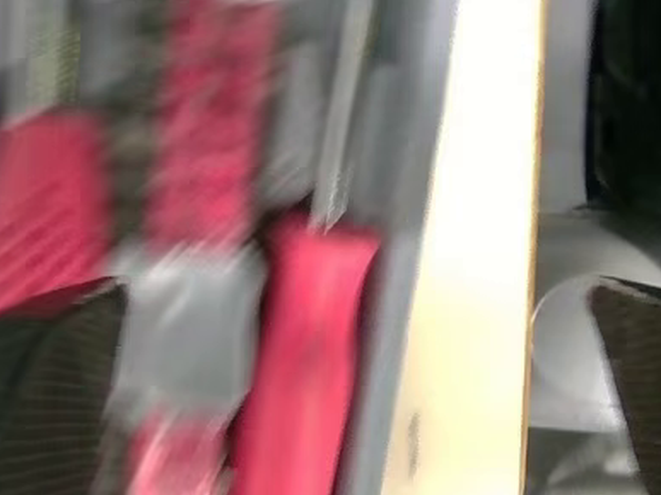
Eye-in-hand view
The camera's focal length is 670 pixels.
What's the spatial distance between the spot at pixel (320, 195) and the spot at pixel (421, 200) (inches)? roughly 0.9 inches
Would you say the spot at pixel (192, 250) or the spot at pixel (475, 350) is farther from the camera? the spot at pixel (475, 350)
From where this photo was taken, how far away is the spot at pixel (320, 195) (inches)? roughly 5.3 inches
I want to know how far the spot at pixel (497, 72) is from the camera. (in inches) roughly 6.4 inches
How far does the camera sit from the spot at pixel (421, 200) (inches)? roughly 5.7 inches
Quick sanity check: the spot at pixel (183, 241) more than 11 inches out from the camera? no
